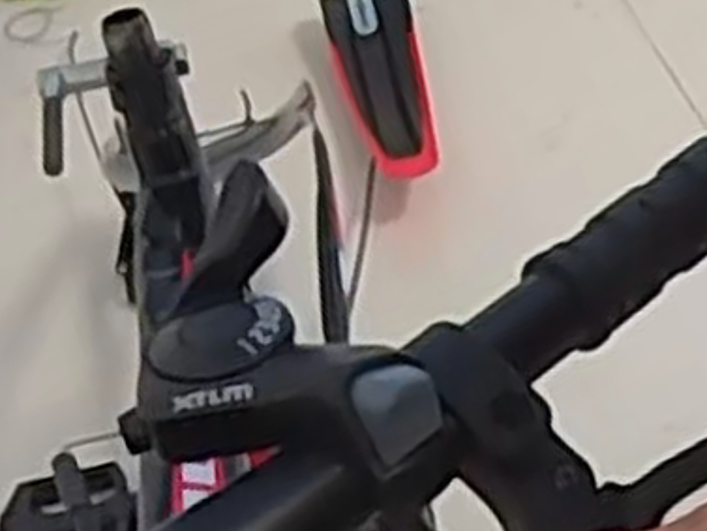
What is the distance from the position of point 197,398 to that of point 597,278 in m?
0.109

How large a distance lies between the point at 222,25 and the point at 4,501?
55.2cm

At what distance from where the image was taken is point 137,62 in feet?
1.957

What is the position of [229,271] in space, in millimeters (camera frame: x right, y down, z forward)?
(-30, 1, 346)

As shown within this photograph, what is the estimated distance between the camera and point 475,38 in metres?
1.305

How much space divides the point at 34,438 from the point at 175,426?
0.733 metres

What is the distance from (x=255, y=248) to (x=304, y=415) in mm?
56

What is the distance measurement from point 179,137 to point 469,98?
67.3 cm

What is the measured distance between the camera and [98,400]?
105.0 centimetres

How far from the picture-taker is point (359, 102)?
1249mm

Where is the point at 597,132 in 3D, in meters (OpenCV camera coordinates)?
(0.211, -0.116, 1.220)

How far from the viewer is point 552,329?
1.135ft

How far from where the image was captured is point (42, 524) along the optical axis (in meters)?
0.921

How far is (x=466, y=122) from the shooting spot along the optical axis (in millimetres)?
1225

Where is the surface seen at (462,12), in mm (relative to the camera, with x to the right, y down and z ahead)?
(102, -238, 1320)

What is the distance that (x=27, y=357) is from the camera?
3.531 ft

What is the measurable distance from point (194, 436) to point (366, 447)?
0.129 feet

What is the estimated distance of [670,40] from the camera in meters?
1.309
